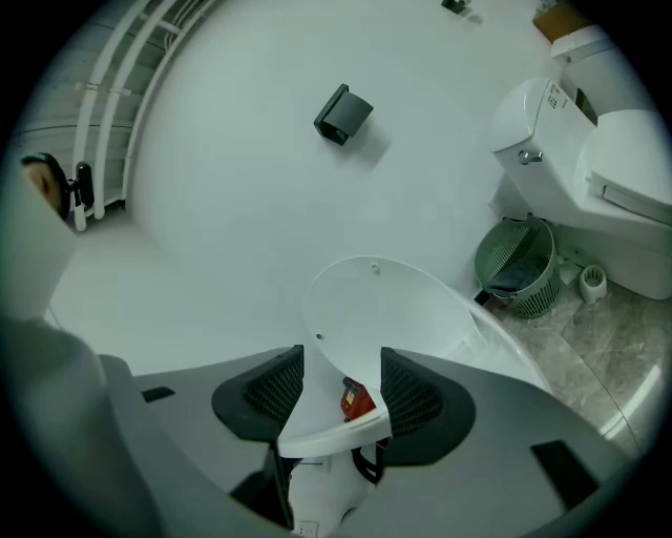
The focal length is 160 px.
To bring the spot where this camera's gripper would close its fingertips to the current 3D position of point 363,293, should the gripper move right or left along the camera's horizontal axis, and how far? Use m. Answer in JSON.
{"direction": "right", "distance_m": 0.066}

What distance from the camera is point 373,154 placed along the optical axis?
1.673ft

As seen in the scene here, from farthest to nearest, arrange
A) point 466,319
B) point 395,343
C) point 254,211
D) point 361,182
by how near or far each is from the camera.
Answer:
1. point 254,211
2. point 361,182
3. point 395,343
4. point 466,319

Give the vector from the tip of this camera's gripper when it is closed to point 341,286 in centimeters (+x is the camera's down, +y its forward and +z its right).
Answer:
(-1.5, 26.6, 1.5)

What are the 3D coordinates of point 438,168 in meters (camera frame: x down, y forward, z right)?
(-0.394, 0.493, 0.387)

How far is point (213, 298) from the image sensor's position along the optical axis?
2.791ft

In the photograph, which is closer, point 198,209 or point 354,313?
point 354,313

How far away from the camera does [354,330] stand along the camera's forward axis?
0.40 m

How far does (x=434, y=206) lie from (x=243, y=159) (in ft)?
2.74

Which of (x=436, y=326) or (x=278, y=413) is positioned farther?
(x=436, y=326)

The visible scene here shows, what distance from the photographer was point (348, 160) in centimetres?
52.8

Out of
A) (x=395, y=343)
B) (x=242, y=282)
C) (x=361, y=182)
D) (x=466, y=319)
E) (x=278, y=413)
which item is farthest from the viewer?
(x=242, y=282)

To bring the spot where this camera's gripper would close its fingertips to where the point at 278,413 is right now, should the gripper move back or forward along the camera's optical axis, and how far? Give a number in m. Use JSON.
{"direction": "back", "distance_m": 0.030}

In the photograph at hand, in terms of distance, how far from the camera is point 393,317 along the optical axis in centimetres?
36.4

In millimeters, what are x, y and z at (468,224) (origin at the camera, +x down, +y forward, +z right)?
(-196, 551, 555)

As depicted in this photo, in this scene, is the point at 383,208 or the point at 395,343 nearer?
the point at 395,343

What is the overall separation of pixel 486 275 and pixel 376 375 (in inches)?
24.57

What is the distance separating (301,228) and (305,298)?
0.35 m

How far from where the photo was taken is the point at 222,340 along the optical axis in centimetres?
70.3

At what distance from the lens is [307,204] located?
60.8 centimetres

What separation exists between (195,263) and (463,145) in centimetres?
151.0

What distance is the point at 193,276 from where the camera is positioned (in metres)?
0.84

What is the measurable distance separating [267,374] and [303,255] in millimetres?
647

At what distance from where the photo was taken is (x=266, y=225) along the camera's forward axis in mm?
661

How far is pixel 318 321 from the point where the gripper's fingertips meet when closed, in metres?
0.32

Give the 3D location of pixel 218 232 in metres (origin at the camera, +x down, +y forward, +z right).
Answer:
(-0.195, 0.700, -0.621)

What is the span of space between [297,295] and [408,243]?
576mm
